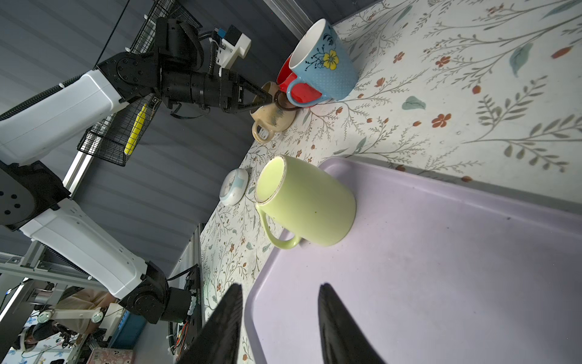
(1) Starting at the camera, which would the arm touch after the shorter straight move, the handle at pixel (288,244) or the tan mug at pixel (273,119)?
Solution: the handle
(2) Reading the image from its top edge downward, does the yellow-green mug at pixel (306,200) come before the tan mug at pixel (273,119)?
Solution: no
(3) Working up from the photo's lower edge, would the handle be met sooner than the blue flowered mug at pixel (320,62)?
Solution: yes
